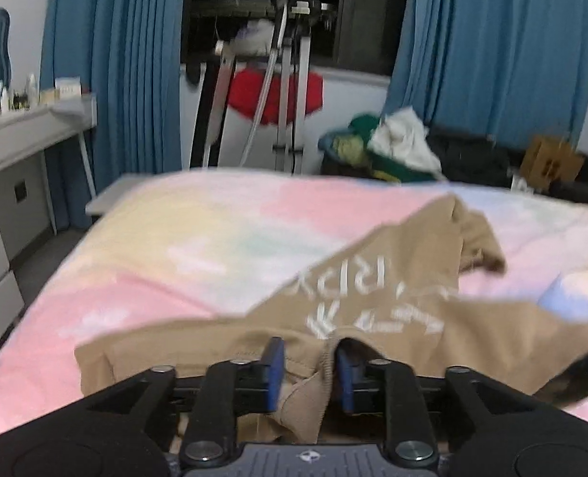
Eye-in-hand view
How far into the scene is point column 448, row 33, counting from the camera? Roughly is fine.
The camera is separated from point column 448, row 33 by 5 ft.

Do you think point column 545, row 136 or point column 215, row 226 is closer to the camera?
Measured from the camera, the closer of point column 545, row 136 and point column 215, row 226 is point column 215, row 226.

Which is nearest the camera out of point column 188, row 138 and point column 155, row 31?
Out of point column 188, row 138 and point column 155, row 31, closest to the camera is point column 155, row 31.

